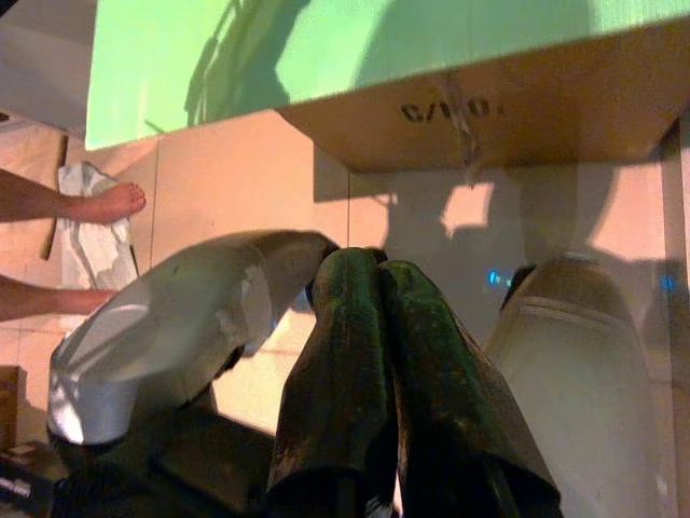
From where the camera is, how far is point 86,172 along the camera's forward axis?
3.494ft

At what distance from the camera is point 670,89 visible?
1.354ft

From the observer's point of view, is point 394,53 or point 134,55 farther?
point 134,55

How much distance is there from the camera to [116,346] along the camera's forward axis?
0.25 metres

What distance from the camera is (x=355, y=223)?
77.6 cm

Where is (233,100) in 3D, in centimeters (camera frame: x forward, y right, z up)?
(33.3, -8.5, 11.7)

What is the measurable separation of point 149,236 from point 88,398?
0.84 meters

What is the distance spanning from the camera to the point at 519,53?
24.8cm

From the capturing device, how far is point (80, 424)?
0.771 ft

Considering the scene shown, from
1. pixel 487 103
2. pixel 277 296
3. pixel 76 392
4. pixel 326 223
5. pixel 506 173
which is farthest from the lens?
pixel 326 223

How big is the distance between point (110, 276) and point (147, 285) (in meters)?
0.82

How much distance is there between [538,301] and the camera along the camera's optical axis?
0.22m

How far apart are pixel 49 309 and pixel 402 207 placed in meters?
0.77

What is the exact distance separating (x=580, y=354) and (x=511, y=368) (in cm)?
3.3

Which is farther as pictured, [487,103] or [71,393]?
[487,103]

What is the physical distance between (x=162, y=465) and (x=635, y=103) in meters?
0.52

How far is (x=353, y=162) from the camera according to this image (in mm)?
732

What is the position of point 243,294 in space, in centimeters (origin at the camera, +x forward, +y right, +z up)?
(32.1, -7.5, -3.0)

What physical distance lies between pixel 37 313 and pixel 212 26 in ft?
2.68

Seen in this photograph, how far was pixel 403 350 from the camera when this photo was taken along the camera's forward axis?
2.59 inches

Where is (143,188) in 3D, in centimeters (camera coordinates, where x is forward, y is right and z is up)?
(103.2, -47.6, 15.6)

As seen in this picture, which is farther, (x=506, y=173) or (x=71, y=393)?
(x=506, y=173)

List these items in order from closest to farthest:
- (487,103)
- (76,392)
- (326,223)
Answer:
(76,392)
(487,103)
(326,223)
